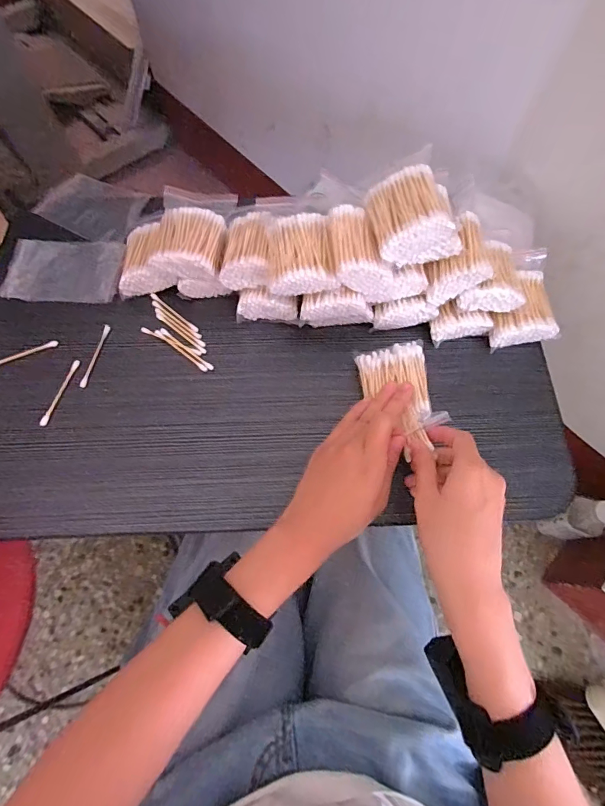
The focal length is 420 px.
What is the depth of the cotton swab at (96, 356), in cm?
42.5
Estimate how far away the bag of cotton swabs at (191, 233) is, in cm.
42.5
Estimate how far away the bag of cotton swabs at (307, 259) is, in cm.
38.4
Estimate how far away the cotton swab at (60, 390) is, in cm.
40.9
